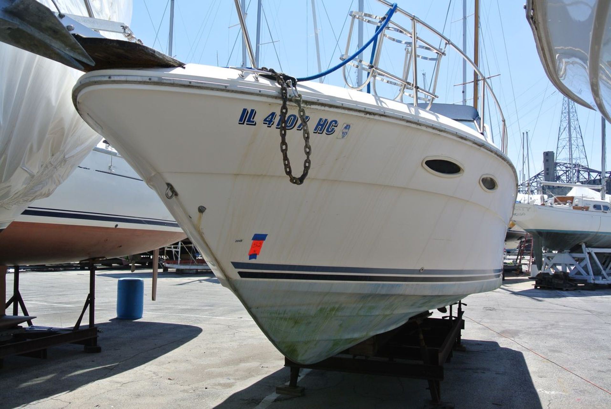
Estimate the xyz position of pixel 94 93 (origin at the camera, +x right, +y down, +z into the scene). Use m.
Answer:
(-1.51, -0.80, 3.60)

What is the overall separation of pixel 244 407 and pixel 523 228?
1869 centimetres

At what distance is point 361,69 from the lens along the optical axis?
212 inches

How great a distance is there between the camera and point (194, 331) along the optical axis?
8.32 m

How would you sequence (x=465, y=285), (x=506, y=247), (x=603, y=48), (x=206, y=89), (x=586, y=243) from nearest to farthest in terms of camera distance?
(x=603, y=48)
(x=206, y=89)
(x=465, y=285)
(x=586, y=243)
(x=506, y=247)

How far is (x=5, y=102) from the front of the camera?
14.2ft

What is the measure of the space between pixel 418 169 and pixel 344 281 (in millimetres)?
1168

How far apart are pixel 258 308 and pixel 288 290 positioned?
0.94 ft

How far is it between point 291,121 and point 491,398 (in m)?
3.53

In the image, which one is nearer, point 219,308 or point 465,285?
point 465,285

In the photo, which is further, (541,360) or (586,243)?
(586,243)

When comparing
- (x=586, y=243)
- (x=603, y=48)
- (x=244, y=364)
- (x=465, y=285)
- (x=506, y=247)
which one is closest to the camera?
(x=603, y=48)

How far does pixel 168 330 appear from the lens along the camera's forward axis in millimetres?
8477

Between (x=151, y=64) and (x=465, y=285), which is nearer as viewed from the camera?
(x=151, y=64)

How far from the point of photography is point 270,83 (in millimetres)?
3709

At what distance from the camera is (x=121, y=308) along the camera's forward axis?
9.68 m

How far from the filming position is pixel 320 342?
4.45m

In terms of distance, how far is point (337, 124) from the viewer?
3.95 metres

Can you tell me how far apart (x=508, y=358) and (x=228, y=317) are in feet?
17.1

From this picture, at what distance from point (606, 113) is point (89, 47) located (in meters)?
3.29

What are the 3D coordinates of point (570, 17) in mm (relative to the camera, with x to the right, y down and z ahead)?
(1354, -959, 2562)

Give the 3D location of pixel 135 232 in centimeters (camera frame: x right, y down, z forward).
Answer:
(-304, 50, 897)

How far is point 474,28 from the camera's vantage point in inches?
566
